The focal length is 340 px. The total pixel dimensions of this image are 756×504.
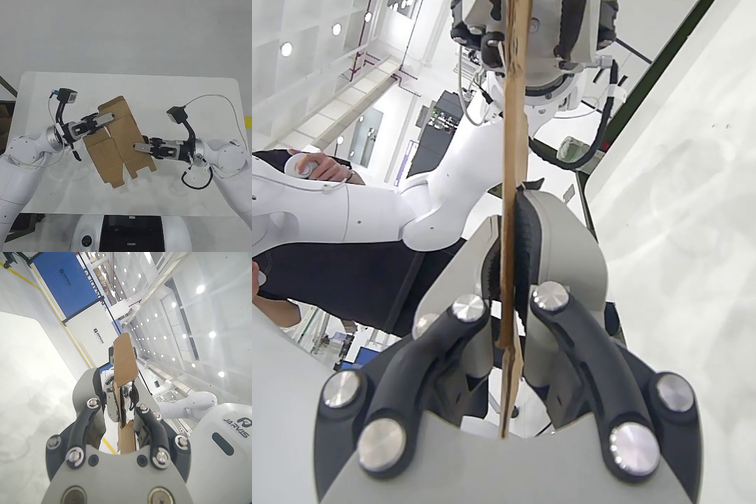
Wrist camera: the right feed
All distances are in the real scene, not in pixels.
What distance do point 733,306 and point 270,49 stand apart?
6050 millimetres

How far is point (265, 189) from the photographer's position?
41.5 centimetres

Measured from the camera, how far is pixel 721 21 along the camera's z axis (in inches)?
16.77

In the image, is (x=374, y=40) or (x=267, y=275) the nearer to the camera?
(x=267, y=275)

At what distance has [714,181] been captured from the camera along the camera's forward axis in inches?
14.51

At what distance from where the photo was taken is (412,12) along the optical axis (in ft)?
18.940

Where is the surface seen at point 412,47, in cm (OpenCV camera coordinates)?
(-178.1, -387.5, 605.5)

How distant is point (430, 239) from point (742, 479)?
460 mm

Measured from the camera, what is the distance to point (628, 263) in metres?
0.488

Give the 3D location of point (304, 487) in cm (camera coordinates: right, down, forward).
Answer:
(-16.5, 19.4, 29.2)

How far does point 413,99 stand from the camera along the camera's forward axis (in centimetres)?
608.0

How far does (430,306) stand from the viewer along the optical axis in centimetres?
9.3

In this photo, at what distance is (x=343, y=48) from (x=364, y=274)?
6.467m

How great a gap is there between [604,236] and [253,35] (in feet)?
18.290

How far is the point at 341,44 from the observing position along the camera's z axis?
18.081ft

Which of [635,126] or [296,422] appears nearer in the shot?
[296,422]

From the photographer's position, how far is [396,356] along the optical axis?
0.257 feet

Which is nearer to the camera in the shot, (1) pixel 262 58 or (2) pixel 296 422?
(2) pixel 296 422

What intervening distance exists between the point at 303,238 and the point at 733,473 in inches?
21.19

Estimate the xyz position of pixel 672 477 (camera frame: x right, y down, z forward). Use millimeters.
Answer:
(27, 37, 56)

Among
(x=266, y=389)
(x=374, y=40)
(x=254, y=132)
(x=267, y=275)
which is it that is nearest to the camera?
(x=266, y=389)

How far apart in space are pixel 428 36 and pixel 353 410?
7.309 meters

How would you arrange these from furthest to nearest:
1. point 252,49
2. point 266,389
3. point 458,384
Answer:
point 252,49
point 266,389
point 458,384
